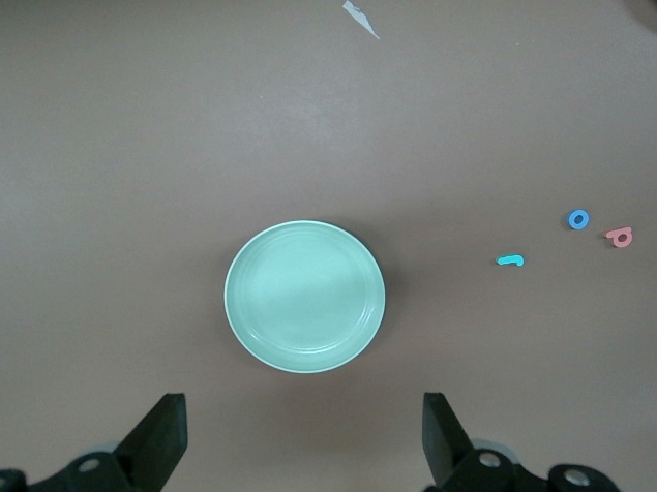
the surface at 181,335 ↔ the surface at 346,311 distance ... 0.220 m
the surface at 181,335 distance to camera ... 0.530 m
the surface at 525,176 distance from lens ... 0.492 m
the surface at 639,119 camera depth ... 0.480 m
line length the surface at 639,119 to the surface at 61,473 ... 0.621 m
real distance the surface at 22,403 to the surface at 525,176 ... 0.732 m
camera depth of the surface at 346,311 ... 0.518 m
